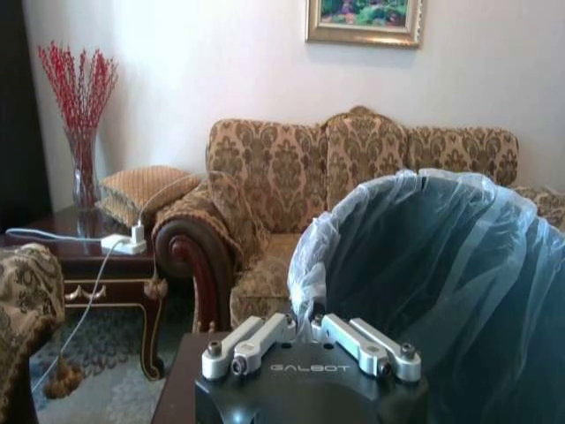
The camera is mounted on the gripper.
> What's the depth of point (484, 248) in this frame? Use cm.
~26.3 cm
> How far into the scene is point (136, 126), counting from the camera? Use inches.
~78.7 in
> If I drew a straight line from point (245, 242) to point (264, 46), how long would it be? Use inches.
~45.6 in
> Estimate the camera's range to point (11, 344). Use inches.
~26.8 in
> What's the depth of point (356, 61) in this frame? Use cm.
~206.4 cm
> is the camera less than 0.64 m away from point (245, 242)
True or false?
false
